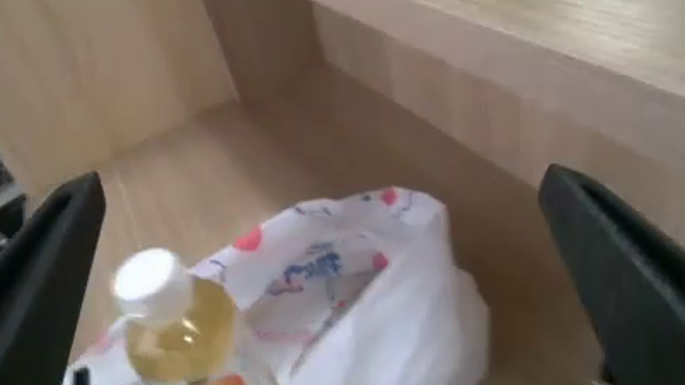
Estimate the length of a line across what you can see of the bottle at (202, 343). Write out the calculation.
Actual span ≈ 6.1 cm
Opposite edges: (148, 382), (236, 321)
Span in the image = sqrt((236 - 148)^2 + (382 - 321)^2) = 107 px
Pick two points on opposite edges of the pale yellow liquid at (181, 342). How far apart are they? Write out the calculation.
Actual span ≈ 6.5 cm
Opposite edges: (138, 372), (234, 306)
Span in the image = sqrt((234 - 138)^2 + (372 - 306)^2) = 116 px
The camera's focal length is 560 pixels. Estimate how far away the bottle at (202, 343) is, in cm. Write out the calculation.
Depth = focal length * actual span / span in the image = 560 * 6.1 / 107 = 31.9 cm
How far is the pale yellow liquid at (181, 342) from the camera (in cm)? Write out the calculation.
Depth = focal length * actual span / span in the image = 560 * 6.5 / 116 = 31.4 cm
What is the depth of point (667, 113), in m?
0.160
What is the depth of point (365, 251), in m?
0.461
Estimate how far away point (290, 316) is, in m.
0.467
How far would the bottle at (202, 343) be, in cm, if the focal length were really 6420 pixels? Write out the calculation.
Depth = focal length * actual span / span in the image = 6420 * 6.1 / 107 = 366.0 cm
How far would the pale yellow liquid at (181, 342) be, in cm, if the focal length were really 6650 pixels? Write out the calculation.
Depth = focal length * actual span / span in the image = 6650 * 6.5 / 116 = 372.6 cm
